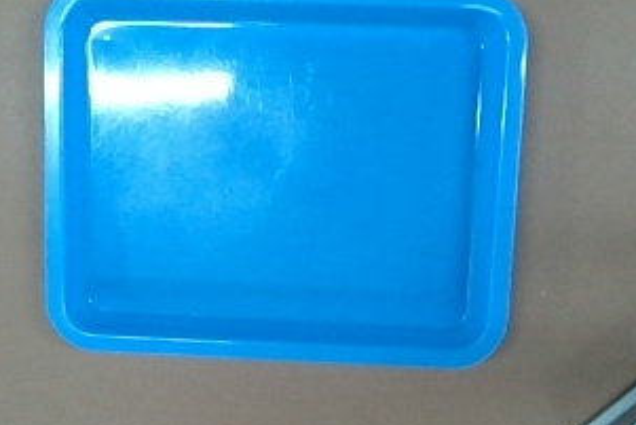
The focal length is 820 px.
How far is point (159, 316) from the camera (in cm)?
62.0
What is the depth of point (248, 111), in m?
0.60
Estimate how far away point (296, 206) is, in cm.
60.7
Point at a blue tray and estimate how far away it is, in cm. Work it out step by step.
Pixel: (286, 168)
Endpoints: (46, 165), (519, 179)
Size in pixels = √((519 - 46)² + (179 - 165)²) = 473 px
Real size ≈ 33.5 cm
Depth = focal length × real size / size in pixels = 820 × 33.5 / 473 = 58.1 cm
